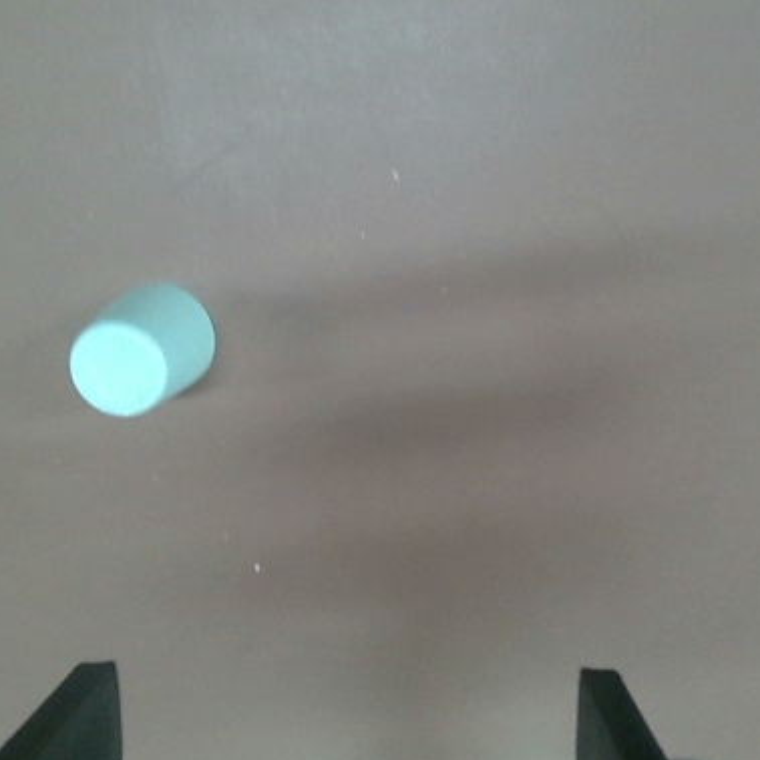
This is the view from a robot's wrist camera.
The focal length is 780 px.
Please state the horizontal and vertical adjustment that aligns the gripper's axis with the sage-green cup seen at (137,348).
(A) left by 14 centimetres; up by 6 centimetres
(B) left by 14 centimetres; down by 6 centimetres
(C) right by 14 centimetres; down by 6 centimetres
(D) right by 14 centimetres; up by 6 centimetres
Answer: (A) left by 14 centimetres; up by 6 centimetres
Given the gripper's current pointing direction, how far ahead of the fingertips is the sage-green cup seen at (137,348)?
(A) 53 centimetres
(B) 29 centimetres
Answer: (B) 29 centimetres
